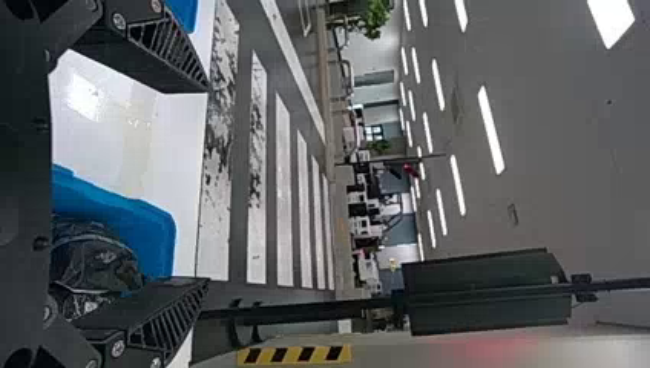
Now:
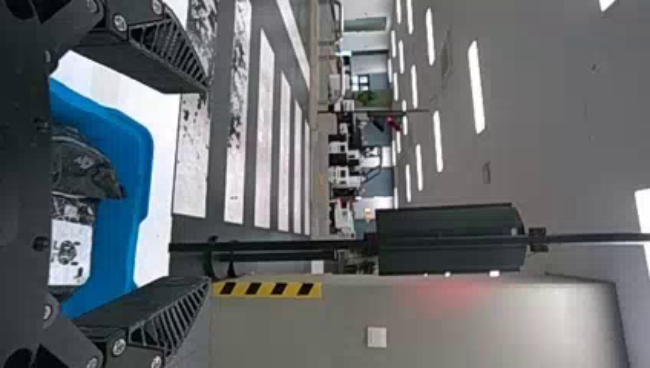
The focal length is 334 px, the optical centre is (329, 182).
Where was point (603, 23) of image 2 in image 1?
[610, 61]
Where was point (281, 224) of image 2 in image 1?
[304, 281]
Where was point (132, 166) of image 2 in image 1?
[155, 253]
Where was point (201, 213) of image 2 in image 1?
[224, 277]
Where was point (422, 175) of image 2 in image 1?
[445, 219]
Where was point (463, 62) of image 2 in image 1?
[474, 106]
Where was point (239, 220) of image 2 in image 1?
[262, 279]
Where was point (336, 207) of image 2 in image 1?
[359, 258]
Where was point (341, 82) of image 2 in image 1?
[355, 133]
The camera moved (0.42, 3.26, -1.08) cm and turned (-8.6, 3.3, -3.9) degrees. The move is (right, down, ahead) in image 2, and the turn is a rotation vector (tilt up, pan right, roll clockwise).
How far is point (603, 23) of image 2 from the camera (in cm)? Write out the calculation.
Same point in image 1: (610, 61)
Lens distortion: small
Corrected for the turn = (610, 61) rotated by (8.6, -3.3, 3.9) degrees = (604, 28)
Shift in y = 28 - 23 = 5 px, too small to triangulate
Estimated depth: about 223.3 cm
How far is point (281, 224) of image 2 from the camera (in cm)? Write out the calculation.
Same point in image 1: (304, 281)
Lens distortion: small
Corrected for the turn = (304, 281) rotated by (8.6, -3.3, 3.9) degrees = (281, 226)
Shift in y = 226 - 224 = 2 px, too small to triangulate
Estimated depth: about 446.5 cm
